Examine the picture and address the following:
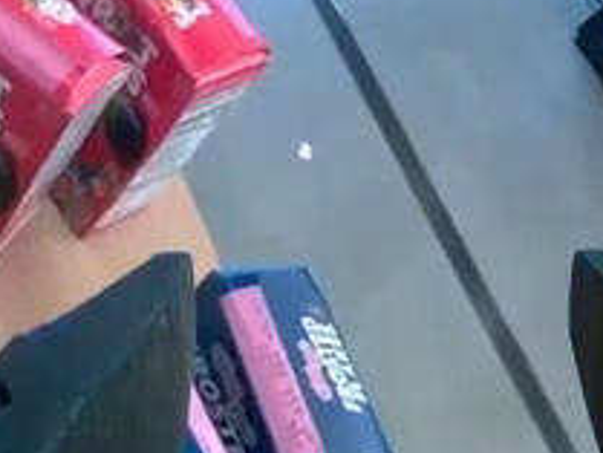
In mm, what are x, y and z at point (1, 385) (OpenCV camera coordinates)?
(-23, 12, 74)

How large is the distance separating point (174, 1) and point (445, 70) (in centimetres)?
216.5

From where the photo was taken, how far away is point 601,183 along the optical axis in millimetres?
2565

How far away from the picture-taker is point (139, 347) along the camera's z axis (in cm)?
8.3

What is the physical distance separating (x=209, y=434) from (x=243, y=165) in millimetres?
1654

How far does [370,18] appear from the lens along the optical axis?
7.820 ft

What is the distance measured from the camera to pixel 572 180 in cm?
248.8

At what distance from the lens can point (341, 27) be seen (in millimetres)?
2295

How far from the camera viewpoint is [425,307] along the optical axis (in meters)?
1.97

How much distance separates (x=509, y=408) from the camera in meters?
1.96

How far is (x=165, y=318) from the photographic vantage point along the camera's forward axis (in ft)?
0.29

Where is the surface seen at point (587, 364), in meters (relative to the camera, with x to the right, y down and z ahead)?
(0.031, 0.015, 0.102)

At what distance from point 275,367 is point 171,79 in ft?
0.39

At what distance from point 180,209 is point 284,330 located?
6.95 inches

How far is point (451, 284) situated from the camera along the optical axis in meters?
2.05

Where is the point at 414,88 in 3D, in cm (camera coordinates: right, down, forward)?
(28.3, -35.2, 233.1)
